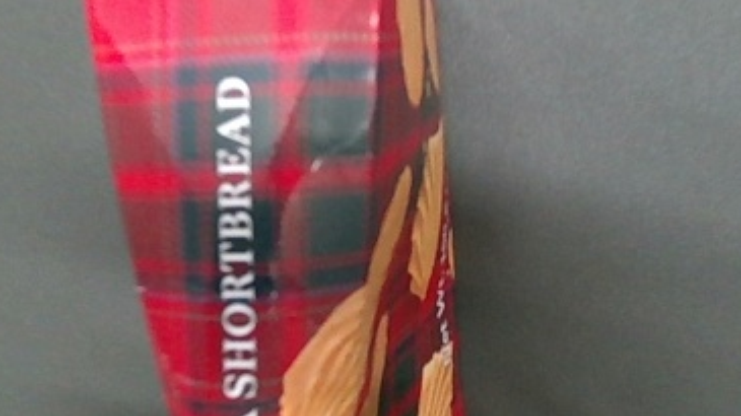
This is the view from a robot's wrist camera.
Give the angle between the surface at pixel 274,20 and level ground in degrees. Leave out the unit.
6

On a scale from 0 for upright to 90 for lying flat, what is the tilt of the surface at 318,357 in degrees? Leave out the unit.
48

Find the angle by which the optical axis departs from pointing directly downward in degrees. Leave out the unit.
12

